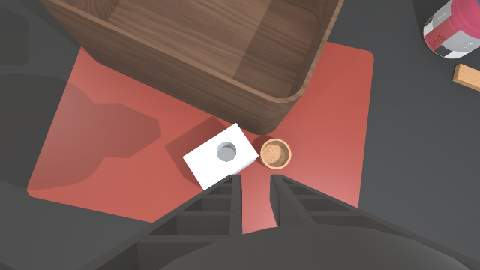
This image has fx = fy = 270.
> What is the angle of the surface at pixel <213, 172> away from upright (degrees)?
90
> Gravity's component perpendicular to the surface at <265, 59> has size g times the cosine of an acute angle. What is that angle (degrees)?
0
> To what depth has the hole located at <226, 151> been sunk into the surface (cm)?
3.1
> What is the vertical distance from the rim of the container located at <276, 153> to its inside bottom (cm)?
1.5
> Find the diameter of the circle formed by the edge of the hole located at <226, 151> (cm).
2.0
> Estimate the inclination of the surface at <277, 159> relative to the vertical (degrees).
90
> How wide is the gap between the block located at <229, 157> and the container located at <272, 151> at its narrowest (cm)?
0.7
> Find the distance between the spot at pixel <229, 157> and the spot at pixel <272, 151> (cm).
5.1
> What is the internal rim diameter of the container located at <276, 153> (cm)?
2.9
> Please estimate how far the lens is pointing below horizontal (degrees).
77
